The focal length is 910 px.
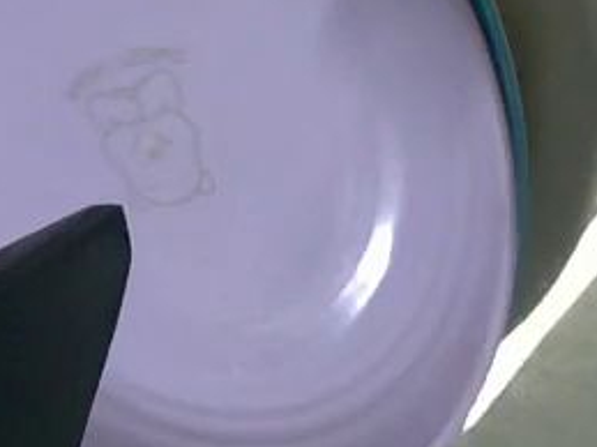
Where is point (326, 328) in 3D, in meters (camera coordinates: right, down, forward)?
(0.008, 0.026, 0.233)

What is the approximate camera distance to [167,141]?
238mm

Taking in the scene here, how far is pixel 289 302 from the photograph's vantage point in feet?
0.778

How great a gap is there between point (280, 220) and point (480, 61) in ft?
0.244

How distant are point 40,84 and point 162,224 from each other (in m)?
0.050

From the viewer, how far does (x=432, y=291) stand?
0.680 ft

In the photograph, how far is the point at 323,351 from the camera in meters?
0.235

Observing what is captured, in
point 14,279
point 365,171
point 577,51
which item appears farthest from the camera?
point 365,171

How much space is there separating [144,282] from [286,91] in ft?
0.248

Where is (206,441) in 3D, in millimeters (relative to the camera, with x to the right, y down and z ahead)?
(-24, 58, 256)

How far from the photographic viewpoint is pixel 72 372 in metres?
0.136

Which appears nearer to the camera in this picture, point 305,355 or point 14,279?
point 14,279

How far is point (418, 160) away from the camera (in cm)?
20.0

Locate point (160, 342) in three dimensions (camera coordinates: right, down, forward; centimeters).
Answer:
(-3.7, 3.2, 26.1)

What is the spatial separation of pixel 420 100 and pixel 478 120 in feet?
0.054

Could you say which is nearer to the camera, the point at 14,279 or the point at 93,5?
the point at 14,279

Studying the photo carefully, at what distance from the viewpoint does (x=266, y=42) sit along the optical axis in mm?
211

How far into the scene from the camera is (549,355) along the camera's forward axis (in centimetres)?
21.0

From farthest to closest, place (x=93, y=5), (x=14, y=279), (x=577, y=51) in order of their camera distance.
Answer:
(x=93, y=5), (x=577, y=51), (x=14, y=279)

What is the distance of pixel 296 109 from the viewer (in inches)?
8.46

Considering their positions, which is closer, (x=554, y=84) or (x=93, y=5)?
(x=554, y=84)

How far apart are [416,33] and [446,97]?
1.5 cm

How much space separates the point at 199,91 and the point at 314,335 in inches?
2.68
